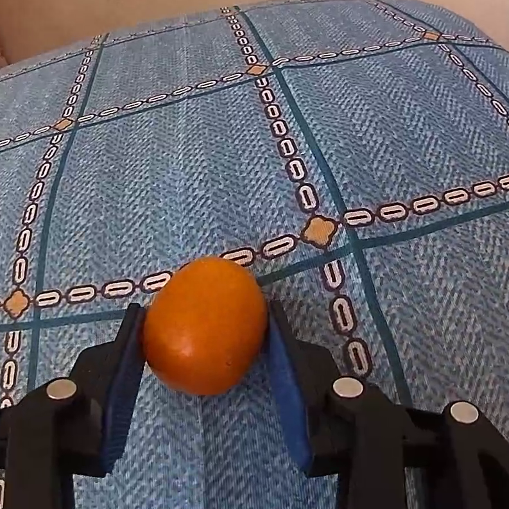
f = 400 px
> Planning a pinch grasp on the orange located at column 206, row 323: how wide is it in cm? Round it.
Approximately 3 centimeters
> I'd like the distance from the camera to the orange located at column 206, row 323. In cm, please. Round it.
Approximately 10 centimeters
